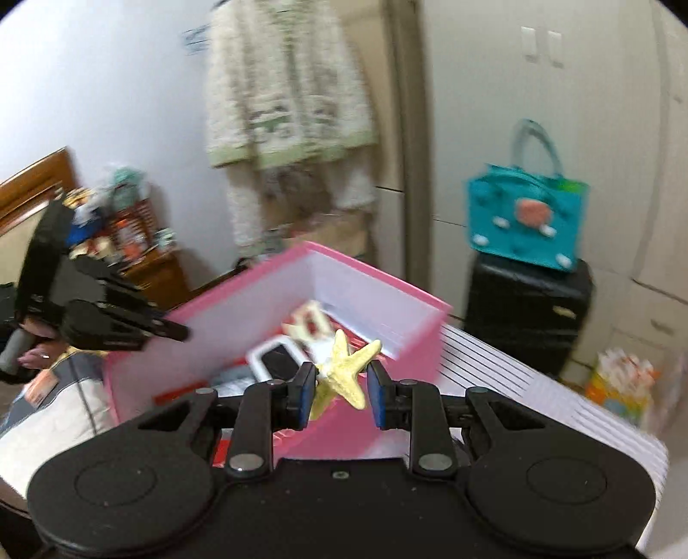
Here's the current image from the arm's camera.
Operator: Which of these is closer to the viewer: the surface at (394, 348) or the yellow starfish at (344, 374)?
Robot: yellow starfish at (344, 374)
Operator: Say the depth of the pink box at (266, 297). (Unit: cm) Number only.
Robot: 38.6
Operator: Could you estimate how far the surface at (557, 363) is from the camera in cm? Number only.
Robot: 73.4
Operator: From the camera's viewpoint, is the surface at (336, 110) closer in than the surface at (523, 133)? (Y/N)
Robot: N
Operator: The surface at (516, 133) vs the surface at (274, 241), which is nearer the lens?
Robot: surface at (516, 133)
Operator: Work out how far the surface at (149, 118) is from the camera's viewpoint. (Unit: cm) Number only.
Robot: 104.3
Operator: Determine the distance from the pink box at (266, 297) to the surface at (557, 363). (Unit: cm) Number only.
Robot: 79.9
